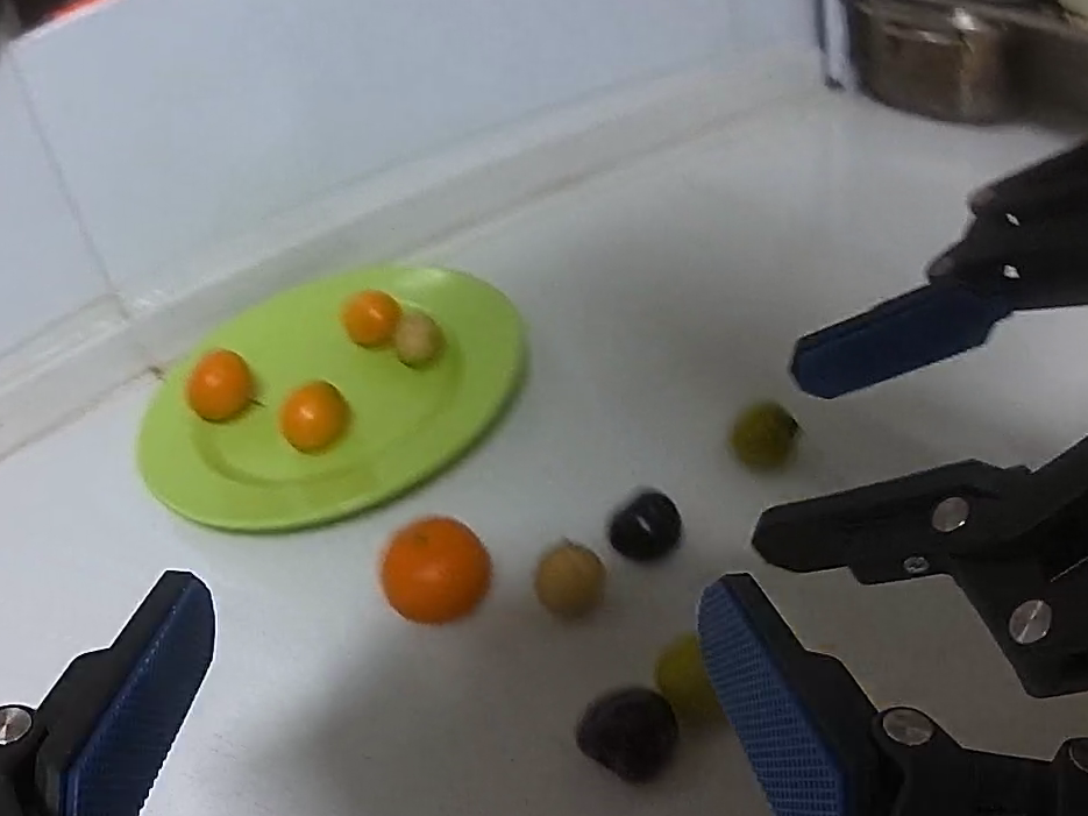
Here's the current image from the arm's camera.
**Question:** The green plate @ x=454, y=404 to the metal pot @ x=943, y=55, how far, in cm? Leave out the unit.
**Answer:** 55.8

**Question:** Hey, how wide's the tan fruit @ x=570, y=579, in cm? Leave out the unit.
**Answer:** 2.5

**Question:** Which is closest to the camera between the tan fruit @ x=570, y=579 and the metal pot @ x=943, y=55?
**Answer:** tan fruit

